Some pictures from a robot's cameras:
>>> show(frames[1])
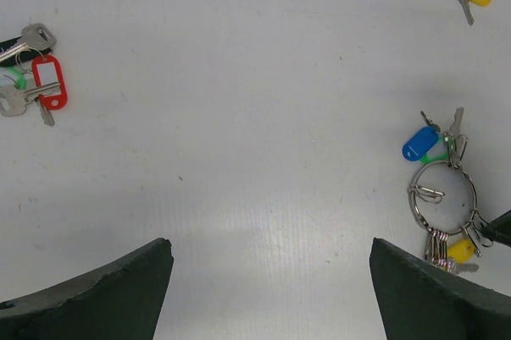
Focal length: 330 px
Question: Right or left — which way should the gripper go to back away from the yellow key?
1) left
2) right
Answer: 1)

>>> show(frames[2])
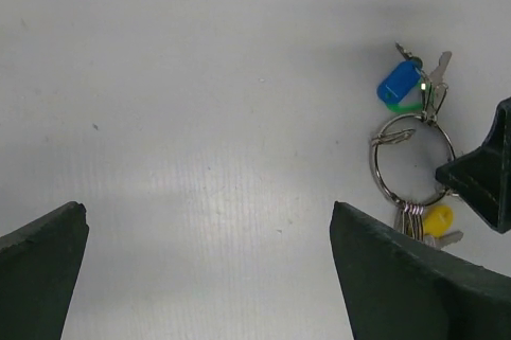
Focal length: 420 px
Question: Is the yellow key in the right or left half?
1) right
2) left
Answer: 1)

